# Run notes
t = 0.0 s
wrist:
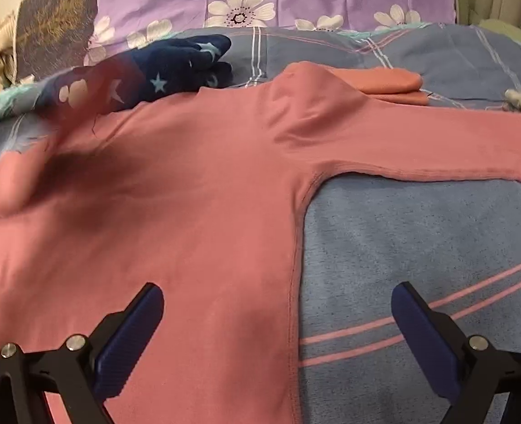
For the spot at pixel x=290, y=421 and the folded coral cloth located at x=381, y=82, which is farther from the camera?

the folded coral cloth located at x=381, y=82

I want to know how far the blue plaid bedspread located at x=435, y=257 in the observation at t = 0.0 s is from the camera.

168 millimetres

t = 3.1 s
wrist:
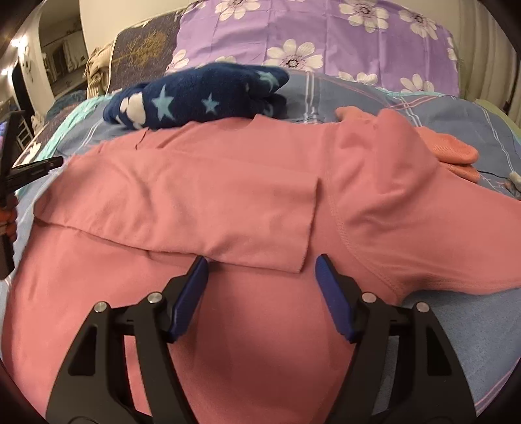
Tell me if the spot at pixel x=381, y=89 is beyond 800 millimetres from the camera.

no

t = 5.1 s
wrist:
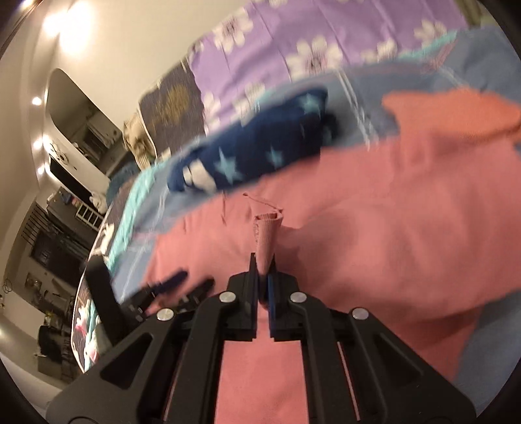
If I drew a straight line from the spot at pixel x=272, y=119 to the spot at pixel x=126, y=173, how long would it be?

1224 millimetres

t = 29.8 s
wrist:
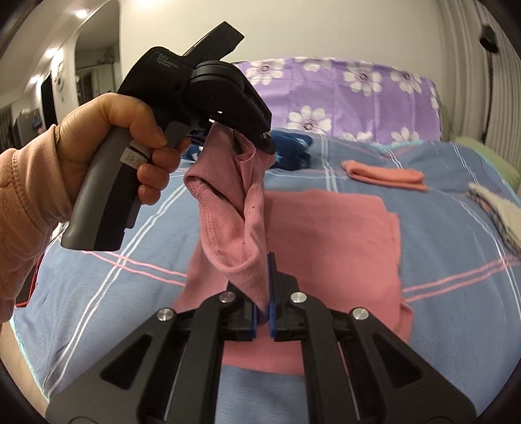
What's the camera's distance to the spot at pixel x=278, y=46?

981 millimetres

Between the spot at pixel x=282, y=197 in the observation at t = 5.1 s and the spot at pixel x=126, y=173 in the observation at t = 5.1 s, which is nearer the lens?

the spot at pixel x=282, y=197 in the observation at t = 5.1 s

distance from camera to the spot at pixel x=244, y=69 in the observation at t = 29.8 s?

1052 millimetres

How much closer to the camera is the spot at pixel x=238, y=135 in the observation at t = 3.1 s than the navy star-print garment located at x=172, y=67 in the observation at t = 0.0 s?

120 millimetres

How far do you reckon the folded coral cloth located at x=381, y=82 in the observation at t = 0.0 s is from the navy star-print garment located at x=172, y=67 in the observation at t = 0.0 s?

273 millimetres

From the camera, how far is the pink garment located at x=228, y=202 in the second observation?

140 millimetres

